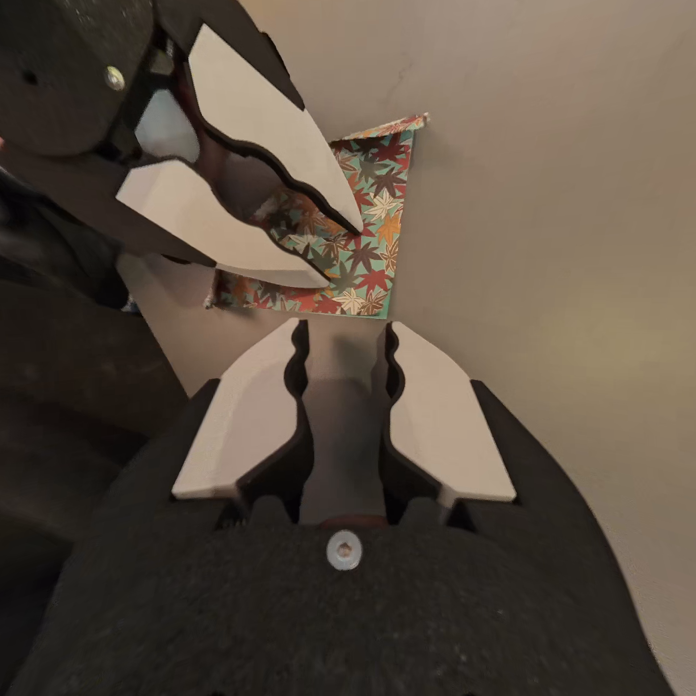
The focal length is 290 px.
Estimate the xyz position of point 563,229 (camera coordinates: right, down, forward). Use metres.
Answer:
(0.093, -0.051, 0.126)

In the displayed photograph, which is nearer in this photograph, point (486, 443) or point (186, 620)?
point (186, 620)

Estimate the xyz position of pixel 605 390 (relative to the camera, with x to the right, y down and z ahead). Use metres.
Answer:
(0.101, 0.017, 0.115)

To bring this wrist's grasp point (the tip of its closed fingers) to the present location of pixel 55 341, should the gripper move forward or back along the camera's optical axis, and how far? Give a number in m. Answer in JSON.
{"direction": "forward", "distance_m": 0.024}

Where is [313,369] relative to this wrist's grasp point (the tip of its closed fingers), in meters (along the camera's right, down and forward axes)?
(-0.018, 0.023, 0.018)

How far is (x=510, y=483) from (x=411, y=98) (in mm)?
190

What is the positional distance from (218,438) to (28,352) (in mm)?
161

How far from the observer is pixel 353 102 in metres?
0.170

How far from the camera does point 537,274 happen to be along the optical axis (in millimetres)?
128

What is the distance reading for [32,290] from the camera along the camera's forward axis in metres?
0.184

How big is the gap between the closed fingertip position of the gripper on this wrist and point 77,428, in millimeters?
148

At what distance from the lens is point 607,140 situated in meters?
0.124

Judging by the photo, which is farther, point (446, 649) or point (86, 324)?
point (86, 324)

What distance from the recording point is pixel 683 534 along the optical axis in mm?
102

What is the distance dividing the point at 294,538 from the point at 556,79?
206mm

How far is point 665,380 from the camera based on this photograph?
4.29 inches

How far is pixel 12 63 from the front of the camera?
9.0cm

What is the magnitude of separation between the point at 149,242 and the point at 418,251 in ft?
0.395

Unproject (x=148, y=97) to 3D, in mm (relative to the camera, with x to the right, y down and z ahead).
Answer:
(-78, -98, 114)

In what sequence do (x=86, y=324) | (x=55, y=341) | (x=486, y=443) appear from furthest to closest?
(x=86, y=324) > (x=55, y=341) > (x=486, y=443)

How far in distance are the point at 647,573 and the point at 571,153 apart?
0.552ft

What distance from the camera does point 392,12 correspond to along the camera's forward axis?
0.168 metres

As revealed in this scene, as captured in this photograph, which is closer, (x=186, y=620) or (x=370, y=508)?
(x=186, y=620)

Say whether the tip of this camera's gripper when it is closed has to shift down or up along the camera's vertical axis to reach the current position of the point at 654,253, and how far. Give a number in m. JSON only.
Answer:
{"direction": "up", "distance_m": 0.026}

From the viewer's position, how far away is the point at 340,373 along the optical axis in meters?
0.155

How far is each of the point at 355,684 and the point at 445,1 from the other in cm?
26.3

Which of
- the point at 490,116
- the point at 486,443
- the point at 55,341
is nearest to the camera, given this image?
the point at 486,443
